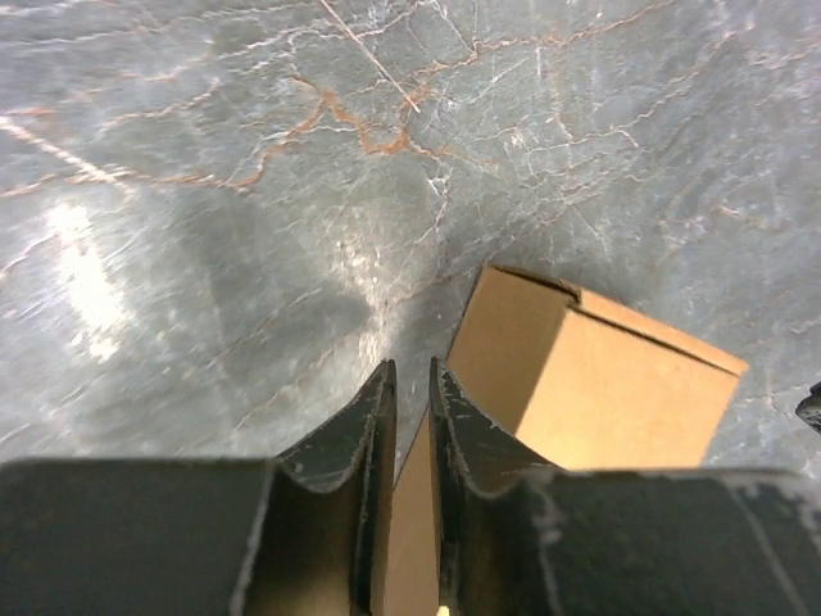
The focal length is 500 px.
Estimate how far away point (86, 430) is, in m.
0.15
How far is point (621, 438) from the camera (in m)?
0.17
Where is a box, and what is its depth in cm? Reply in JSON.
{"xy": [599, 385], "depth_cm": 15.5}
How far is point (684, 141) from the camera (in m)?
0.21
